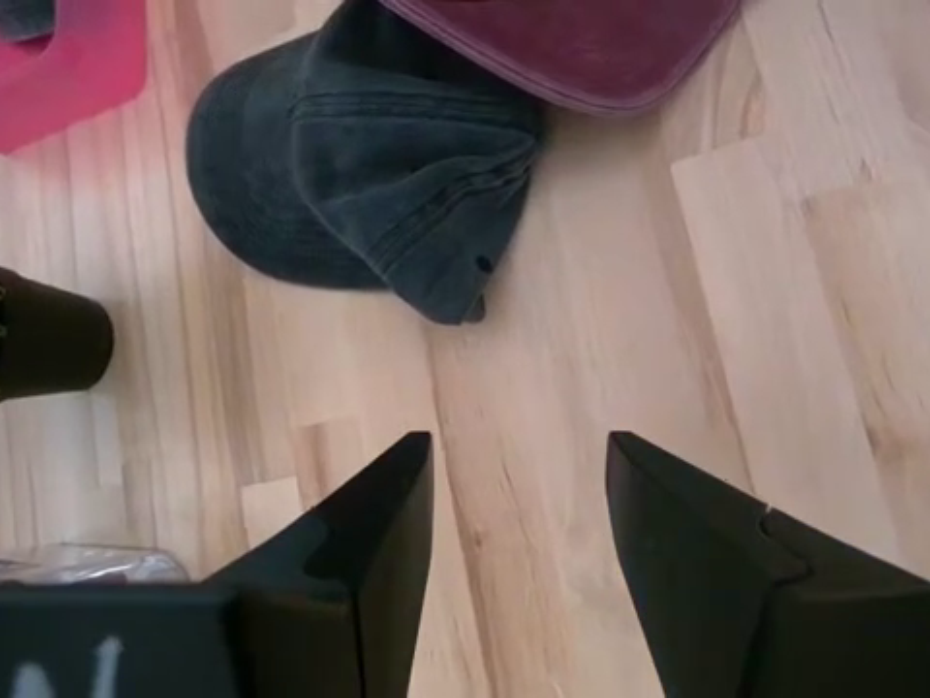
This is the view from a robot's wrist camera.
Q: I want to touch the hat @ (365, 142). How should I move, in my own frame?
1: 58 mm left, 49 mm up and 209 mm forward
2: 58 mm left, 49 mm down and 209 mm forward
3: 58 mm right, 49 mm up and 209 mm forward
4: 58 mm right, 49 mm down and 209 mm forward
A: 1
